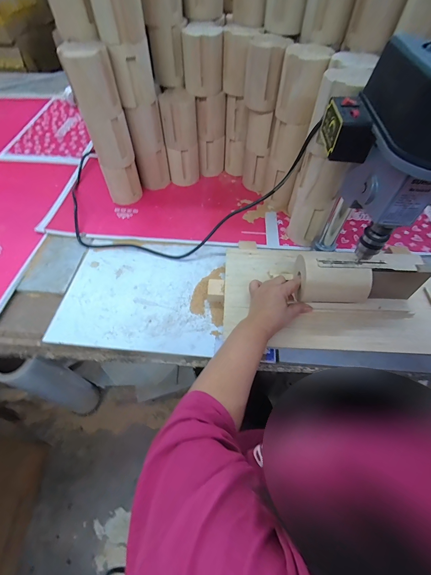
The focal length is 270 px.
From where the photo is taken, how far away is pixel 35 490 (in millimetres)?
861

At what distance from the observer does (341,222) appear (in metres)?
0.54

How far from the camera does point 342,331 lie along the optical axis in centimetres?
44.0

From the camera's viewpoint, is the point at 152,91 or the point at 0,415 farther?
the point at 0,415

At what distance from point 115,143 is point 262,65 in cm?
31.4

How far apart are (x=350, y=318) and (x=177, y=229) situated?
0.42 meters

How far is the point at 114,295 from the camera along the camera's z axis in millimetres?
517

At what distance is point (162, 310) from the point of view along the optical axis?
496mm

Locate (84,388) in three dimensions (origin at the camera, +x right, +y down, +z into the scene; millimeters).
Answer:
(-464, 358, 940)

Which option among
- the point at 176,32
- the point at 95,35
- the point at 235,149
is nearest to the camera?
the point at 95,35

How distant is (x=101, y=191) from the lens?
70.1cm

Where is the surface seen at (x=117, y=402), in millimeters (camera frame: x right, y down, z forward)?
(-371, 435, 1004)

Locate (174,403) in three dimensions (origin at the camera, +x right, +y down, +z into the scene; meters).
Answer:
(-0.162, 0.455, 1.043)

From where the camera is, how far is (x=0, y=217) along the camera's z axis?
2.088 ft

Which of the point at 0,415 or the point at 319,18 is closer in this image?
the point at 319,18

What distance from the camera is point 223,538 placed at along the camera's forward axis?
0.14 meters

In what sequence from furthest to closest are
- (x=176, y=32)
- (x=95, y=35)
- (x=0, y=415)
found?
1. (x=0, y=415)
2. (x=176, y=32)
3. (x=95, y=35)

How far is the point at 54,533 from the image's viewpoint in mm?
832

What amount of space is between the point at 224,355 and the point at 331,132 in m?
0.31

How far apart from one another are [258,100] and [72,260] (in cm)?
50.3

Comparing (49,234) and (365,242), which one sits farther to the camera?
(49,234)

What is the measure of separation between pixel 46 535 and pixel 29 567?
0.242 ft

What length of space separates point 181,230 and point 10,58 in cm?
221.6
